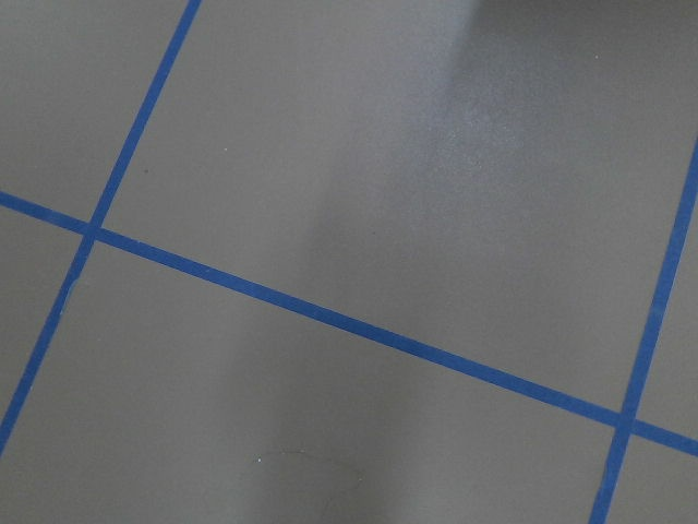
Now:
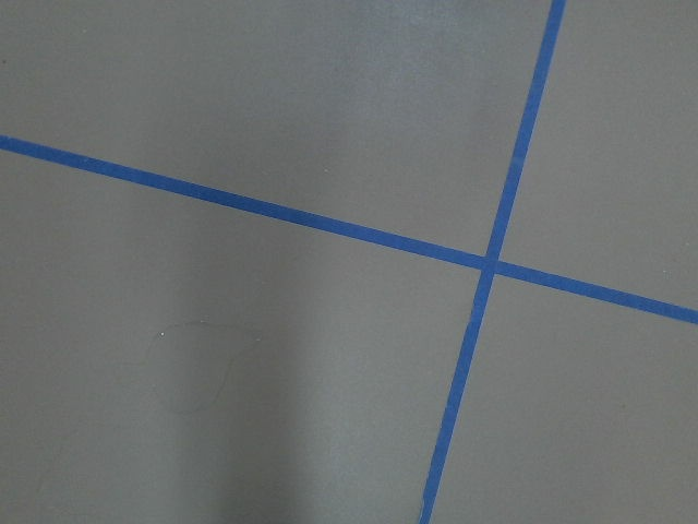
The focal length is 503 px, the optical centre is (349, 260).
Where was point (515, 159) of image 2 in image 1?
[654, 309]
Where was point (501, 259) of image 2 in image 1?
[638, 417]
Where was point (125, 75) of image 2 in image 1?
[259, 193]
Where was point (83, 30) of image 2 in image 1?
[225, 148]
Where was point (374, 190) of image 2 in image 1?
[499, 328]
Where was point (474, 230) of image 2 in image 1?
[608, 382]
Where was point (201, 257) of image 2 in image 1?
[310, 380]
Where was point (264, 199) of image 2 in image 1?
[382, 326]
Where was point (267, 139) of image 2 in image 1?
[391, 265]
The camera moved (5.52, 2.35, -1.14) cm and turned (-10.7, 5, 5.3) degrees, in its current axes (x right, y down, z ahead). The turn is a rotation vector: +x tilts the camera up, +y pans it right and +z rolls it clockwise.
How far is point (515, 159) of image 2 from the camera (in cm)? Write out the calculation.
Same point in image 1: (654, 309)
Lens distortion: small
With the camera's turn undone = (654, 309) rotated by (10.7, -5, -5.3) degrees = (597, 190)
Disparity in x = 597 − 515 = 82 px
Pixels from centre = 597 − 349 = 248 px
Depth = (focal length × move right − pixels from centre × move ahead) ÷ disparity = (503 × 5.52 − 248 × (-1.14)) ÷ 82 = (2776.56 − (-282.72)) ÷ 82 = 3059.28 ÷ 82 = 37.3 cm
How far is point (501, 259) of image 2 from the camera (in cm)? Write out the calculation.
Same point in image 1: (638, 417)
Lens distortion: small
With the camera's turn undone = (638, 417) rotated by (10.7, -5, -5.3) degrees = (582, 291)
Disparity in x = 582 − 501 = 81 px
Pixels from centre = 582 − 349 = 233 px
Depth = (focal length × move right − pixels from centre × move ahead) ÷ disparity = (503 × 5.52 − 233 × (-1.14)) ÷ 81 = (2776.56 − (-265.62)) ÷ 81 = 3042.18 ÷ 81 = 37.6 cm
